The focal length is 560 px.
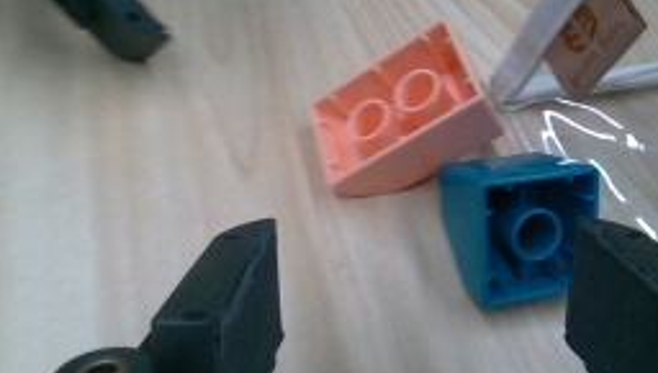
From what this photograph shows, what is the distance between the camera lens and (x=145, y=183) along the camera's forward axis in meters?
0.16

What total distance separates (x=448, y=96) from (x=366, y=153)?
0.03m

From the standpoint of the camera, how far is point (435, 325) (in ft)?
0.46

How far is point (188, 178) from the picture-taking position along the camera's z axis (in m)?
0.17

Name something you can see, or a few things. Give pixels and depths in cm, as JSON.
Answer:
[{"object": "small brown label", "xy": [597, 32], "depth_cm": 14.1}, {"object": "pink brick", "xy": [407, 106], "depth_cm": 15.7}, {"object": "blue brick", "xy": [520, 225], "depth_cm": 13.7}]

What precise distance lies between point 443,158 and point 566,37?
1.85 inches

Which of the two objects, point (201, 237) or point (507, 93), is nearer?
point (201, 237)

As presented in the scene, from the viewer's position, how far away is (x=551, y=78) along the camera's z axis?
18.4 centimetres

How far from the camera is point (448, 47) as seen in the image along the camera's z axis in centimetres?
15.4

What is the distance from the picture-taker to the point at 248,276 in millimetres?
81

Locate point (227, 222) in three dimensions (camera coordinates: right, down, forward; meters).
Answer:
(-0.027, 0.010, 0.156)

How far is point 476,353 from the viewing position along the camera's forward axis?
135mm

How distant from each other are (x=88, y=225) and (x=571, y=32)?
140mm

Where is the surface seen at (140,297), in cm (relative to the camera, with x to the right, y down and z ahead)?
(-4.7, 2.8, 14.2)

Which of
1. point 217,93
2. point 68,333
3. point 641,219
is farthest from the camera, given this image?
point 217,93

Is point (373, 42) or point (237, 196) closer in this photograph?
point (237, 196)

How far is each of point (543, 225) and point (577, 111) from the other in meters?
0.07

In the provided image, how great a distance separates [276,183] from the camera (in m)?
0.16
